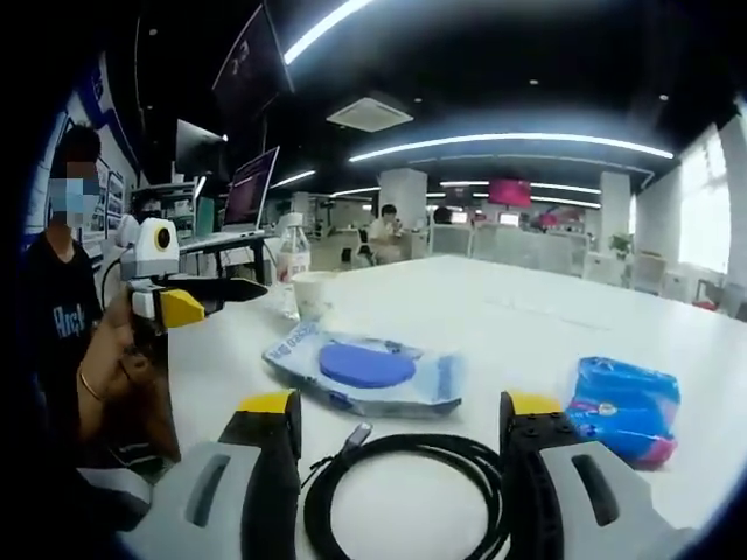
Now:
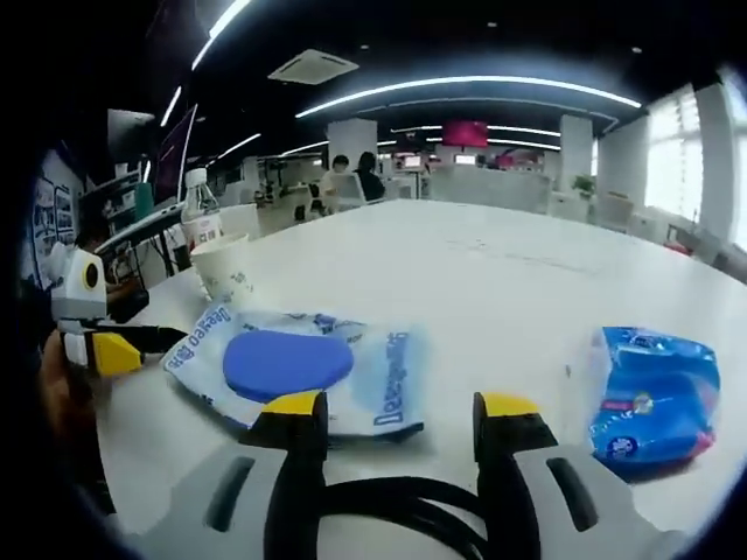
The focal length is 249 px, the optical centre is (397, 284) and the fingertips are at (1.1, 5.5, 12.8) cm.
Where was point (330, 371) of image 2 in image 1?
[400, 374]
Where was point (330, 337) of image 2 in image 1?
[399, 355]
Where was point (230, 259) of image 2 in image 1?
[324, 290]
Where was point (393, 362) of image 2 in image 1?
[442, 372]
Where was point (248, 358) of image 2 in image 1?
[338, 360]
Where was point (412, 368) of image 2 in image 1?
[455, 375]
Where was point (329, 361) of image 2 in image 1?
[398, 368]
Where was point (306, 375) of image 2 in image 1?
[382, 374]
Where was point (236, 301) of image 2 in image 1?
[323, 322]
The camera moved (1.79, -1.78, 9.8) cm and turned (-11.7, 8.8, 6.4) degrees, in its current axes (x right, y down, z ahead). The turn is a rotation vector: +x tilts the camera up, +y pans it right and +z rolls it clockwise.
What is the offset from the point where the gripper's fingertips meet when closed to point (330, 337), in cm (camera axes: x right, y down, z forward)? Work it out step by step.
Match in image 1: (399, 355)
Lens distortion: too large to triangulate
Depth by eye: about 18.4 cm
Right of the camera: about -5.1 cm
Down from the camera: about 4.1 cm
From the fingertips = (right, down, depth) - fingertips = (-5.1, 4.1, 18.4) - (1.1, 5.5, 12.8) = (-6.2, -1.4, 5.6) cm
Between the fingers? no
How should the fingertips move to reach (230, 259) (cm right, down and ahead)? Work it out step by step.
Match in image 1: (324, 290)
Lens distortion: too large to triangulate
Depth by eye: about 20.6 cm
Right of the camera: about -16.6 cm
Down from the camera: about -2.5 cm
From the fingertips = (right, down, depth) - fingertips = (-16.6, -2.5, 20.6) - (1.1, 5.5, 12.8) = (-17.7, -8.0, 7.8) cm
Between the fingers? no
